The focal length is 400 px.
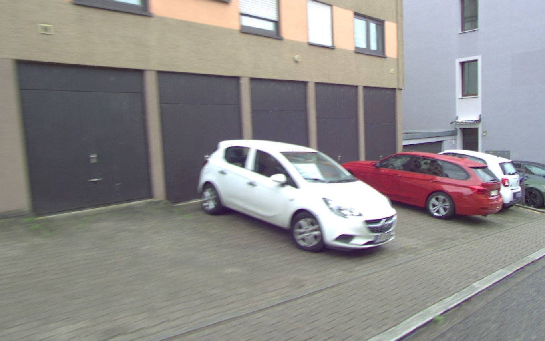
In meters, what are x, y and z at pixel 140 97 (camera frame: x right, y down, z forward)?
(-2.72, -1.46, 8.29)

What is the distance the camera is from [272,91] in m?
10.7

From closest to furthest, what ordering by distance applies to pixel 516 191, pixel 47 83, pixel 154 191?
pixel 47 83
pixel 154 191
pixel 516 191

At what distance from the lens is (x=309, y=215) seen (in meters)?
5.99

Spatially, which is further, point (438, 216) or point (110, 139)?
point (438, 216)

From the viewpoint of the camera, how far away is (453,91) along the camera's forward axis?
803 inches

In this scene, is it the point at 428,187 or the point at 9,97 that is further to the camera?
the point at 428,187

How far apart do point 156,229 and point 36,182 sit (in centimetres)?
236

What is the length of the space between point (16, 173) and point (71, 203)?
1028 mm

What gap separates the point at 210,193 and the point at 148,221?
1.31 metres

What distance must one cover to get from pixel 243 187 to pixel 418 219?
4273 millimetres

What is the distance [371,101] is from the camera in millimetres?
13840

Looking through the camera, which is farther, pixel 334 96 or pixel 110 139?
pixel 334 96

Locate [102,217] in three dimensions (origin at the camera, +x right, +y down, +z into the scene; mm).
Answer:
(-3024, 796, 7246)

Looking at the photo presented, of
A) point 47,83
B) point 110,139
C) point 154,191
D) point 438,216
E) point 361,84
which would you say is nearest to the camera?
point 47,83

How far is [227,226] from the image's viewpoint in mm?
6969

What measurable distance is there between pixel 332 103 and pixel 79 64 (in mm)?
7312

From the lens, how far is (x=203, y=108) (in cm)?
923

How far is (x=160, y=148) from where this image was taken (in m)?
8.52

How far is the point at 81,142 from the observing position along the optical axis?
7.54 meters

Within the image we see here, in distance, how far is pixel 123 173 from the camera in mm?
8079

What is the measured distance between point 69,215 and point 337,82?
836 centimetres

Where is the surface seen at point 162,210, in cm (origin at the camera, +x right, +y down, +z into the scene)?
(-211, 73, 774)
